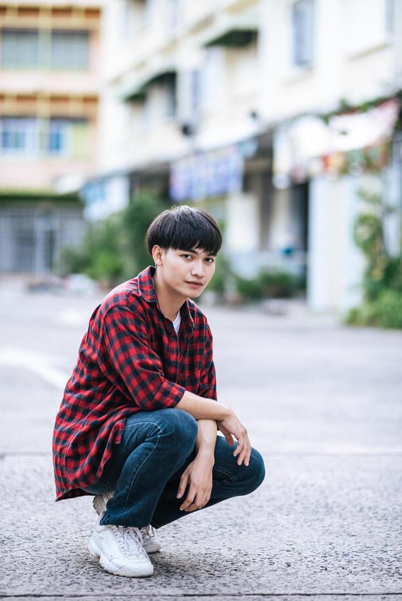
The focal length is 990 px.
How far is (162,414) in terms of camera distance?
3176 millimetres

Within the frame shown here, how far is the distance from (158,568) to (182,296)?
923 millimetres

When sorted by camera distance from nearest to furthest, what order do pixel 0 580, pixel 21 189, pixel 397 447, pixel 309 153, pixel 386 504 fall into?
pixel 0 580, pixel 386 504, pixel 397 447, pixel 309 153, pixel 21 189

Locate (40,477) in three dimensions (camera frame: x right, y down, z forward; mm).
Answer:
(-778, 855, 4791)

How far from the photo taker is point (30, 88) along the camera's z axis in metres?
41.4

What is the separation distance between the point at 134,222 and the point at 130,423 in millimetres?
22059

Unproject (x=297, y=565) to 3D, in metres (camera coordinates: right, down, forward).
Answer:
(0.33, 0.91, 3.40)

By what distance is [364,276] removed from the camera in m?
16.0

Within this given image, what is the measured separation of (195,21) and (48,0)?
51.1 ft

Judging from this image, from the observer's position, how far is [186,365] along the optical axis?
3472mm

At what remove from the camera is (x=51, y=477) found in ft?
15.7

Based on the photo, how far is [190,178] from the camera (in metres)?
25.8

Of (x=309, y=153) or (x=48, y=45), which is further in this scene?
(x=48, y=45)

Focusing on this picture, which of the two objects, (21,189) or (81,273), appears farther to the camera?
(21,189)

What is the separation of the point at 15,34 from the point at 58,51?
6.66 ft

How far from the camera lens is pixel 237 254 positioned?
76.8ft

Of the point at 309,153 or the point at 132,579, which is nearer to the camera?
the point at 132,579

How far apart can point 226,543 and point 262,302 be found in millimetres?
17718

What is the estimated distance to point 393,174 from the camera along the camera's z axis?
16.6m

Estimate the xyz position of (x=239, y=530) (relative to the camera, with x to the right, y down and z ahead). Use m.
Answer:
(0.15, 0.91, 3.91)

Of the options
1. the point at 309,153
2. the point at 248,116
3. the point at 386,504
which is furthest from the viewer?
the point at 248,116

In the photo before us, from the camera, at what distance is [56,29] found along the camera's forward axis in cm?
4132

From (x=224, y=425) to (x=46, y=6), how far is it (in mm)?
40141
